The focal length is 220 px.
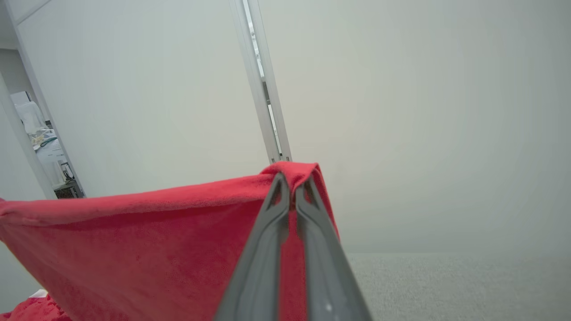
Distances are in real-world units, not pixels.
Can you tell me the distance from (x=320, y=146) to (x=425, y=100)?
29.8 centimetres

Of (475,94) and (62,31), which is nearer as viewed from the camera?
(475,94)

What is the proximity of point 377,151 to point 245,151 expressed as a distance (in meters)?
0.42

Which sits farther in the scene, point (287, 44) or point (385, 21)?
point (287, 44)

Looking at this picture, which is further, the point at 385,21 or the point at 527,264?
the point at 385,21

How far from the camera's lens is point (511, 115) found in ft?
1.69

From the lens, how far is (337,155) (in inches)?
26.30

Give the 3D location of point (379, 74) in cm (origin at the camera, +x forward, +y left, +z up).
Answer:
(57.5, -24.9, 22.5)

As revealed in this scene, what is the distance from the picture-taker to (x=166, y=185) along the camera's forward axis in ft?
2.94

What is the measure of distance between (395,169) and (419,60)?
0.29 metres

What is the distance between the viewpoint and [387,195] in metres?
0.66

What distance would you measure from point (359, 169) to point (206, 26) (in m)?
0.64

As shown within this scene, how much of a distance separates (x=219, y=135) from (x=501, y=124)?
2.626ft

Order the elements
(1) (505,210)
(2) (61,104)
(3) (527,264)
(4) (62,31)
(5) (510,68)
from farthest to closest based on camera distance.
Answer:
(2) (61,104) > (4) (62,31) > (1) (505,210) > (5) (510,68) > (3) (527,264)

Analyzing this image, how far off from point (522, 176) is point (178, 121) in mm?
1045

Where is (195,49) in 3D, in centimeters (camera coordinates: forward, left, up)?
(70.1, 28.9, 35.6)

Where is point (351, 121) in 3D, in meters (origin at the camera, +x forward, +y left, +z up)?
(0.629, -0.189, 0.108)

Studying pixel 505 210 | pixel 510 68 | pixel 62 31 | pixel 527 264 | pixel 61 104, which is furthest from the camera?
pixel 61 104

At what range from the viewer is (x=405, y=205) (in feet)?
2.14

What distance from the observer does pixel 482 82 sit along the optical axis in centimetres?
51.6

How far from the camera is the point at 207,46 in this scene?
2.251 feet

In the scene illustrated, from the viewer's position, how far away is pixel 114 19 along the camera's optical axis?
75.1 centimetres

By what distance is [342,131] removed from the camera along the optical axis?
2.109 feet
